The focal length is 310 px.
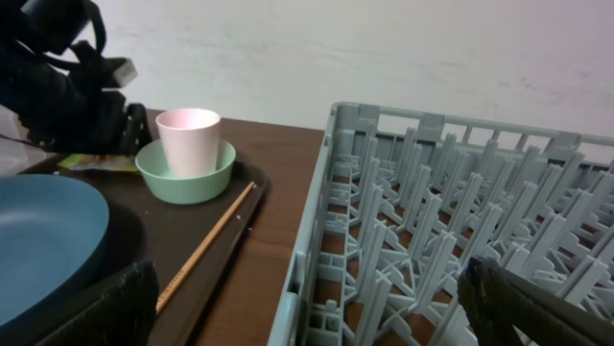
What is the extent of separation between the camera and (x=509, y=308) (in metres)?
0.069

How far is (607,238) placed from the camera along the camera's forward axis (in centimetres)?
33.7

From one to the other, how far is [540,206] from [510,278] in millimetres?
387

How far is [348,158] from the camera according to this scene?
1.595 feet

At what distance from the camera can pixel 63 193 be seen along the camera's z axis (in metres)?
0.327

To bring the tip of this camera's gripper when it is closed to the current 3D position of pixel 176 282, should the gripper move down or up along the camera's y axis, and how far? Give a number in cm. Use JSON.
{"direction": "down", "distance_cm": 6.2}

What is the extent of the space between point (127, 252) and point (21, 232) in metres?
0.109

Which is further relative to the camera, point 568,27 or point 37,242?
point 568,27

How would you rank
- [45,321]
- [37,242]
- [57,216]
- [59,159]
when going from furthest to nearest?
[59,159], [57,216], [37,242], [45,321]

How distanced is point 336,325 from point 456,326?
89mm

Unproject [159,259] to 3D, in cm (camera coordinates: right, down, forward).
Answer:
(-13.9, 8.5, 29.8)

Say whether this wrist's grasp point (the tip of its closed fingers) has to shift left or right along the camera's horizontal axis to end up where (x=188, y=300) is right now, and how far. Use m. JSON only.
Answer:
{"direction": "left", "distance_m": 0.098}

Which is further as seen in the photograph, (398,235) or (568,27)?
(568,27)

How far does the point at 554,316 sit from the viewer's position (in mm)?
62

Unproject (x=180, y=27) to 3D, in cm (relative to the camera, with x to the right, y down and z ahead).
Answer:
(-22.1, -25.8, 55.3)

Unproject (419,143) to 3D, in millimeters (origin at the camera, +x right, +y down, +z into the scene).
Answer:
(173, -42, 464)

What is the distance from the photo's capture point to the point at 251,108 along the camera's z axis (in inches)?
24.02

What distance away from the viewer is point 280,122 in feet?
2.026

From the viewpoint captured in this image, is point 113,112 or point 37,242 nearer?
point 37,242

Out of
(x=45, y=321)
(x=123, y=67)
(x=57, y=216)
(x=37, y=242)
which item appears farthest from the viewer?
(x=123, y=67)

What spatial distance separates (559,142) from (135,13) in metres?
0.721

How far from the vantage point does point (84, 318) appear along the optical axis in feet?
0.223

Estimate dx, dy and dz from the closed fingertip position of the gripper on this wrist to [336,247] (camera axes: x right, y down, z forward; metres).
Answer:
(0.034, 0.044, 0.230)

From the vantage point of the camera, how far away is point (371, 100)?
1.879 ft

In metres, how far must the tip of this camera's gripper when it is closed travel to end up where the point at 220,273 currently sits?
0.216

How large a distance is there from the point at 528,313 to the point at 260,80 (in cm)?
56.8

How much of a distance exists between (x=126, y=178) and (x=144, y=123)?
8.1cm
